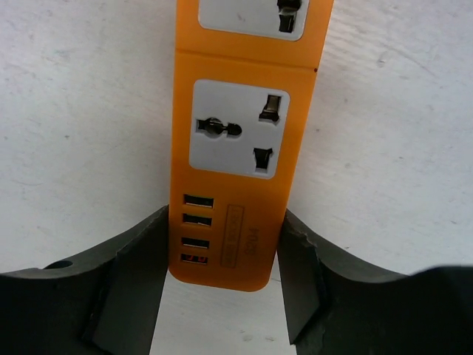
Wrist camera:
Centering the tool tip on the orange power strip at <248, 58> calls for a sideways translation of 0.4 inches right.
The approach-axis offset between the TCP and the orange power strip at <248, 58> is 0.4 inches.
